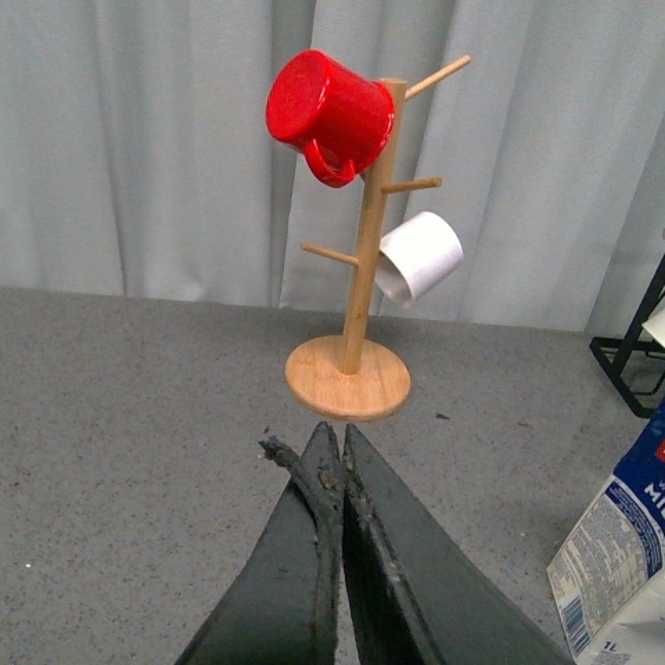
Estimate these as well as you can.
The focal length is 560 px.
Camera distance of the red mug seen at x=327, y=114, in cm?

37.7 centimetres

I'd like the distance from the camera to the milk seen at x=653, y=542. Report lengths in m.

0.308 metres

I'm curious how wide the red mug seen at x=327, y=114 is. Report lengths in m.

0.093 metres

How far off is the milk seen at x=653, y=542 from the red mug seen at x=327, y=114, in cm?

32.8 centimetres

